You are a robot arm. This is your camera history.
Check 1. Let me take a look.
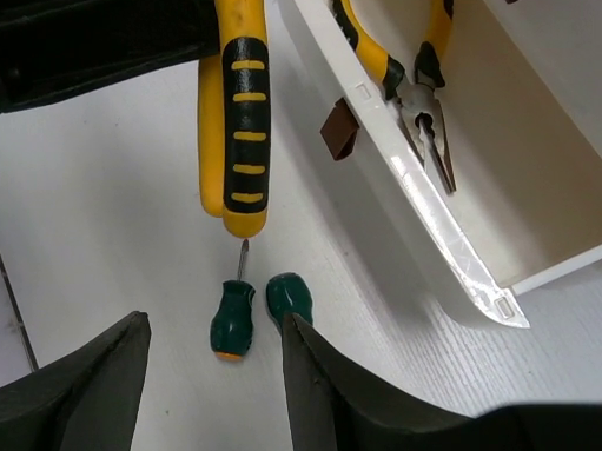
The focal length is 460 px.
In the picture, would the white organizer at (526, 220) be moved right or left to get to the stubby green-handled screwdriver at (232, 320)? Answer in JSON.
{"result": "left"}
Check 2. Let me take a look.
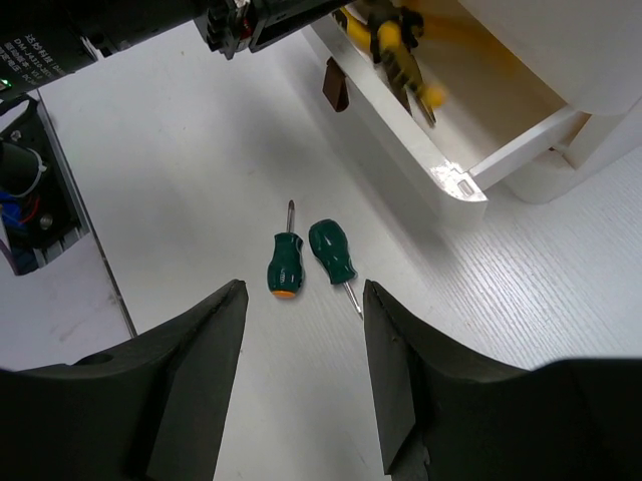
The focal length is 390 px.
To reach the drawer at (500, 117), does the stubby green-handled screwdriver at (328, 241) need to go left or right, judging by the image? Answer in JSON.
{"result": "right"}
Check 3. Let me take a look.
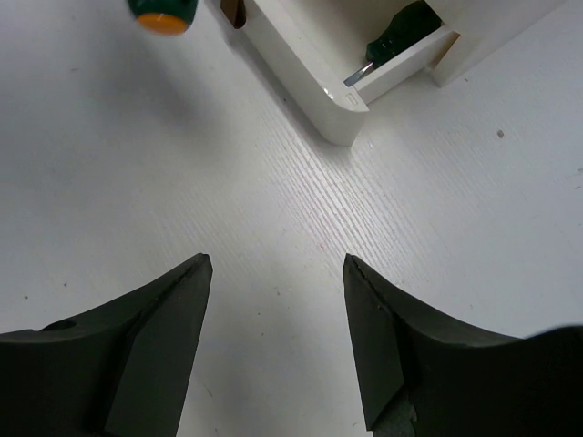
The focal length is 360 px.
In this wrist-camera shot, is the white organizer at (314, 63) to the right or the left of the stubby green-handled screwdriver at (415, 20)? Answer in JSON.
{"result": "left"}
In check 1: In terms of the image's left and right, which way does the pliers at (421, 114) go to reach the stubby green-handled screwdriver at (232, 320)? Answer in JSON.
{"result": "left"}
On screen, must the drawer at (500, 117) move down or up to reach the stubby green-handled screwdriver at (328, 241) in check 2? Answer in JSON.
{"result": "down"}
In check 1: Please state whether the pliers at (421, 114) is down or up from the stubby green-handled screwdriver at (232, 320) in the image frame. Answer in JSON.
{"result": "up"}
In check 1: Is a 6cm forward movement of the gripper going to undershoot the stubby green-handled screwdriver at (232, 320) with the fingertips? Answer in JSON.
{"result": true}
